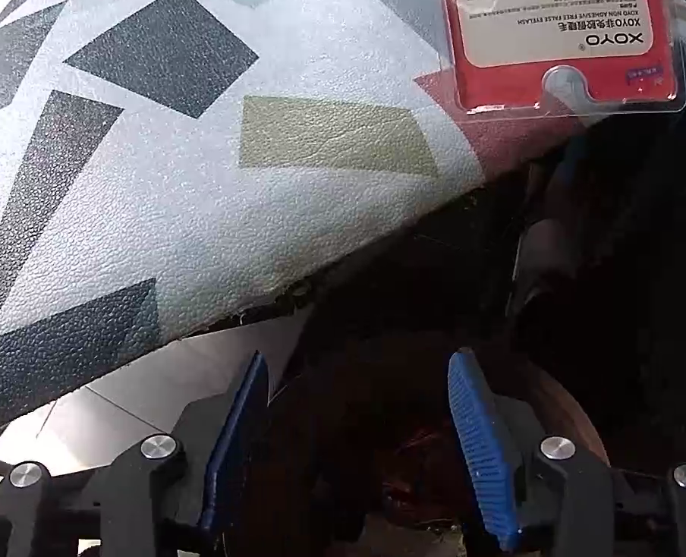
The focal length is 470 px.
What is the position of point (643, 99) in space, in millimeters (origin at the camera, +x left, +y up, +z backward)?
(-121, 69, -149)

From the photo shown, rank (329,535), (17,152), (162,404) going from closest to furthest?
1. (17,152)
2. (329,535)
3. (162,404)

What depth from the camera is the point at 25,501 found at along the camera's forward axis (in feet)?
0.20

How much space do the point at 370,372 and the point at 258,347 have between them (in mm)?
376

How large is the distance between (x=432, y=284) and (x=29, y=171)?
0.63 m

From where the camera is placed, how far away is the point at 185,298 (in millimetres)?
166

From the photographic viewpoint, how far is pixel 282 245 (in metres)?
0.18

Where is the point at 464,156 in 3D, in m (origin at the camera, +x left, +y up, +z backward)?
(-0.057, 0.057, -0.210)

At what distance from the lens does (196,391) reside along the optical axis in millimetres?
639

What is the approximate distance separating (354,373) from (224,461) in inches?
9.93

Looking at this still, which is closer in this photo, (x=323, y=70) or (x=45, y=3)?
(x=323, y=70)

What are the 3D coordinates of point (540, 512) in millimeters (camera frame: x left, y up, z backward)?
(-32, -40, -66)

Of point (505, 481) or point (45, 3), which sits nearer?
point (505, 481)

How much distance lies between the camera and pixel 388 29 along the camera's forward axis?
0.841 feet

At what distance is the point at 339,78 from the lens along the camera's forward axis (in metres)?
0.23

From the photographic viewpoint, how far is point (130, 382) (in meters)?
0.64

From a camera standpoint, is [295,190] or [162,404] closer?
[295,190]

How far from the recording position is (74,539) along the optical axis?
0.07 m

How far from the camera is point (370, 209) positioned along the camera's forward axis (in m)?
0.19

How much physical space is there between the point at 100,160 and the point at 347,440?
1.067ft

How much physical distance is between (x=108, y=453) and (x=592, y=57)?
69.7 centimetres

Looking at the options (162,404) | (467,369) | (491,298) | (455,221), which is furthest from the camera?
(455,221)
